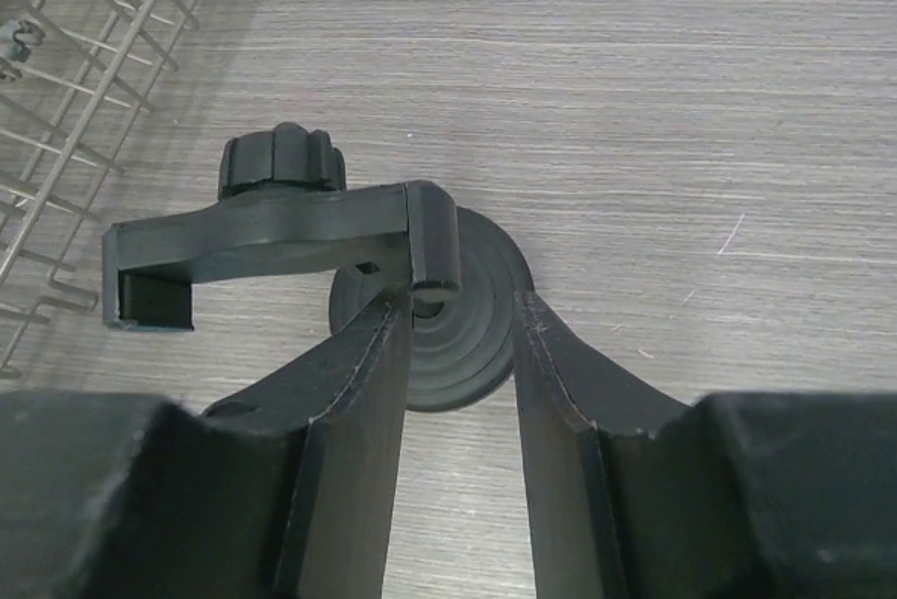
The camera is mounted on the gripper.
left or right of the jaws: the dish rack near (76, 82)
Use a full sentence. The dish rack near (76, 82) is positioned to the gripper's left.
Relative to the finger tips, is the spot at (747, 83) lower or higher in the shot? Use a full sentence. The spot at (747, 83) is higher in the shot.
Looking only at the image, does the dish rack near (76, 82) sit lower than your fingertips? No.
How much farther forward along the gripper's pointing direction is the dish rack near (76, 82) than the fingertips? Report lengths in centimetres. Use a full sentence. Only counting the approach direction, the dish rack near (76, 82) is forward of the fingertip plane by 23.4 cm.
